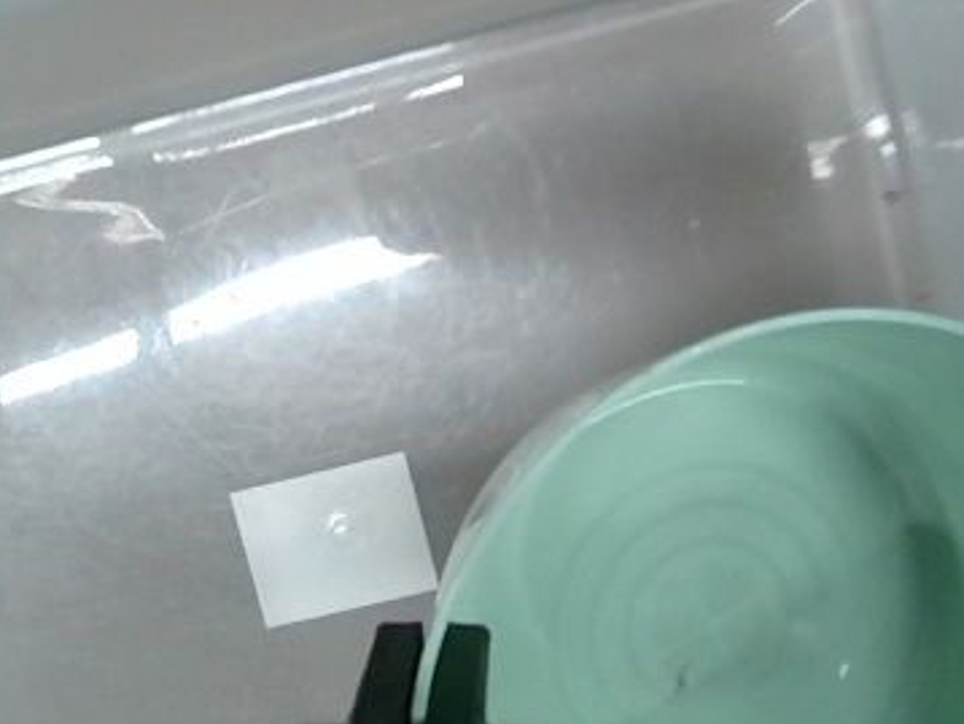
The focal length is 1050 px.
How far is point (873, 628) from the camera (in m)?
0.19
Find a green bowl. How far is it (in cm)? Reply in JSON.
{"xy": [852, 569], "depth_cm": 19.4}
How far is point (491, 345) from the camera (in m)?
0.25
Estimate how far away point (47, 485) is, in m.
0.26
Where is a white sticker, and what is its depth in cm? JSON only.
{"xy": [332, 536], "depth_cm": 26.0}
